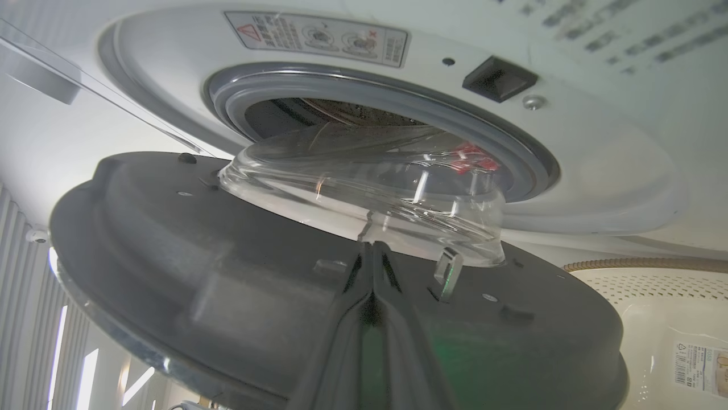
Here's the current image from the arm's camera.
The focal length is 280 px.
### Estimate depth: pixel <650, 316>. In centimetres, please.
I'd say 38.1 cm.

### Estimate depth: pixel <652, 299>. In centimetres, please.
I'd say 35.3 cm.

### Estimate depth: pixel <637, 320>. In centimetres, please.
I'd say 39.1 cm.

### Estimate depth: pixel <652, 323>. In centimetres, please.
I'd say 38.4 cm.

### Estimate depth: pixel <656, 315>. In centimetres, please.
I'd say 37.6 cm.

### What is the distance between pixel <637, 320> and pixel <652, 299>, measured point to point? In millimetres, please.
Roughly 61 mm in a straight line.

